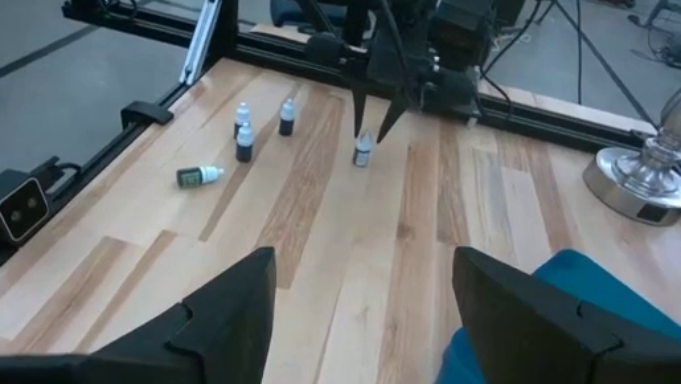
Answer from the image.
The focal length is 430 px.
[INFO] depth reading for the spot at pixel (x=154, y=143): 50 cm
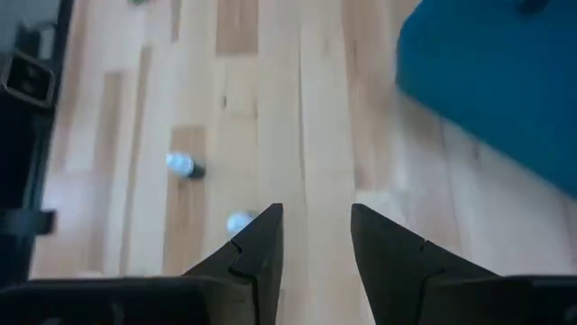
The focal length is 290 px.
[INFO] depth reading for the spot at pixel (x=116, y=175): 29 cm
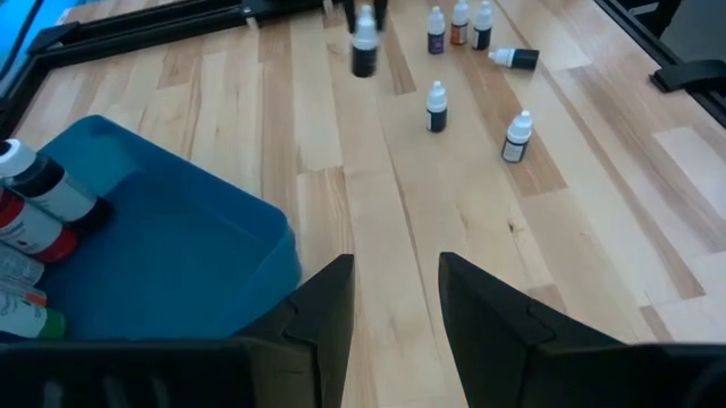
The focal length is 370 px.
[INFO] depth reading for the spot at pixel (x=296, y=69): 44 cm
